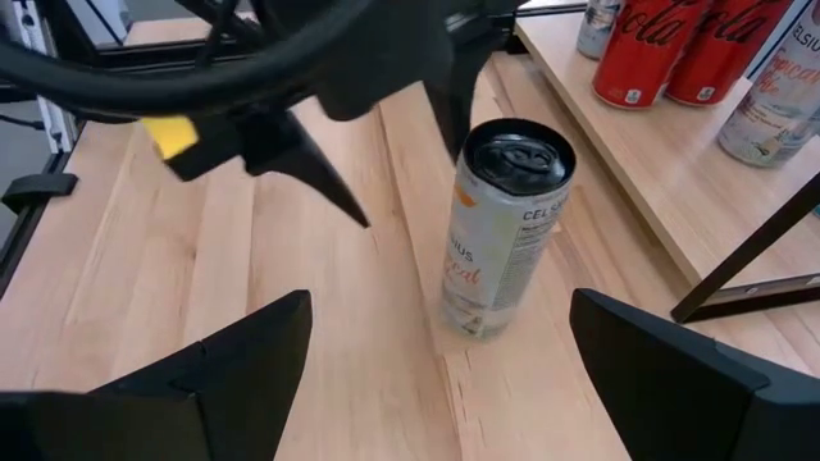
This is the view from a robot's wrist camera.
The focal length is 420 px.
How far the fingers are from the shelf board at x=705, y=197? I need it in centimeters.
32.4 centimeters
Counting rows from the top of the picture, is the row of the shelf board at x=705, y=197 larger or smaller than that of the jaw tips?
smaller
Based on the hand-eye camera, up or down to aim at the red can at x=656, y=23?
up
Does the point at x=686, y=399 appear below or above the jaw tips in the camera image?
below
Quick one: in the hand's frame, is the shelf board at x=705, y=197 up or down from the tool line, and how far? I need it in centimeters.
down: 3.5 centimeters
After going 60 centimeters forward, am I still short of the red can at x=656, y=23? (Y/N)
N
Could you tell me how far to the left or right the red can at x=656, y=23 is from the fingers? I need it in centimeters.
right: 19.4 centimeters
